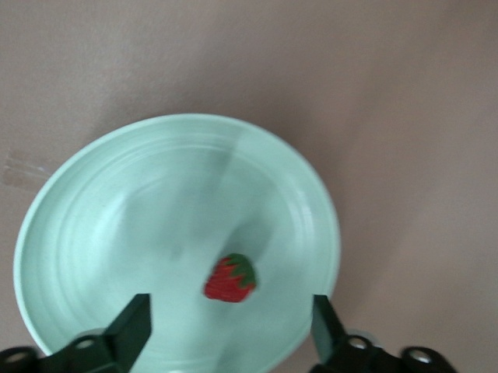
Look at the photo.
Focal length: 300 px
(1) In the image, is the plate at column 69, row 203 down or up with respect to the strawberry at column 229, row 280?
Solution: Up
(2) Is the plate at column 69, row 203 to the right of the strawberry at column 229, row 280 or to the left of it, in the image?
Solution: Left
